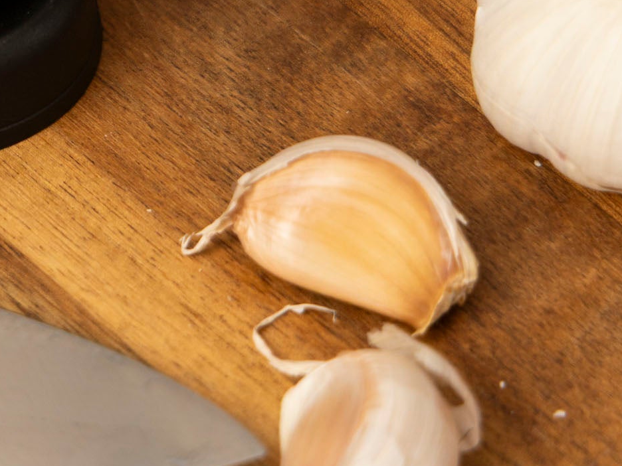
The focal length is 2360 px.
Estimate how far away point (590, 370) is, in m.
0.348
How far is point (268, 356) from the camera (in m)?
0.348
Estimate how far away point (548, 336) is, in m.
0.351
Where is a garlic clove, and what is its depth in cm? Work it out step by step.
Position in the image: (353, 228)
Endpoints: (234, 192), (476, 269)
Size in pixels = √((476 − 234)² + (269 − 192)²) = 254 px
Physical size ≈ 3.8 cm
Distance from the camera = focal length × physical size ÷ size in pixels = 2360 × 3.8 ÷ 254 = 35.3 cm
